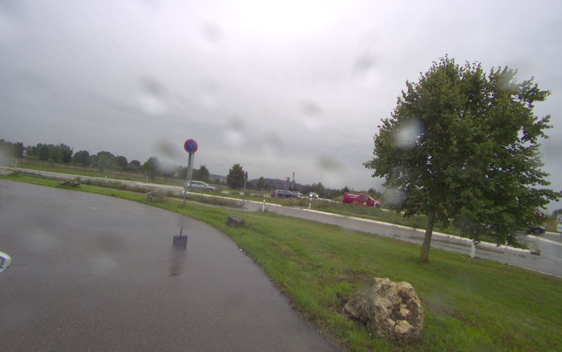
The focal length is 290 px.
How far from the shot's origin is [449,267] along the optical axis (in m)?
8.32

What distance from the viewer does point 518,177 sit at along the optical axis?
8.03m

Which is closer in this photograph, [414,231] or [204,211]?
[204,211]

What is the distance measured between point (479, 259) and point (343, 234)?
582 centimetres

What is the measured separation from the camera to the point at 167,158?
12.2 m

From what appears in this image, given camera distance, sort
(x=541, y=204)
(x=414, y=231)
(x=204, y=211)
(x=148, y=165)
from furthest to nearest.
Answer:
1. (x=148, y=165)
2. (x=414, y=231)
3. (x=204, y=211)
4. (x=541, y=204)

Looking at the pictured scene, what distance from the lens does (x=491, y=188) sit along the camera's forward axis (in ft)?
22.5

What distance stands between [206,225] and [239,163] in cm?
5536

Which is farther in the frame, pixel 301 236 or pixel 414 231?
pixel 414 231

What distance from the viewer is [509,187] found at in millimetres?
7061

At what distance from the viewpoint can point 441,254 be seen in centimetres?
1248

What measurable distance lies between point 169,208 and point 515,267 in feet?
43.5

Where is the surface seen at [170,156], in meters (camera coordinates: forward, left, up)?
(12.20, 4.74, 1.12)

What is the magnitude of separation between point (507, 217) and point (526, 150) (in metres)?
2.10

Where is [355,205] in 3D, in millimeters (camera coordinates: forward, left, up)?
(30814, -7788, -2216)

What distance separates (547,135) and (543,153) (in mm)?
676

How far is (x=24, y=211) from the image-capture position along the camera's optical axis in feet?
24.8

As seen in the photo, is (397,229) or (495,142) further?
(397,229)

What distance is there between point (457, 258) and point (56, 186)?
1929 cm

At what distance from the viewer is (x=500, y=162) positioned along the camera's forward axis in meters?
6.81

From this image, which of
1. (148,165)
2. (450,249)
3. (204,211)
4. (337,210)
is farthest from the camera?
(148,165)

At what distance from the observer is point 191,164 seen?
12474 mm

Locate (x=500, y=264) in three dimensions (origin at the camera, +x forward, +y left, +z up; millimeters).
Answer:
(11185, -8469, -2980)
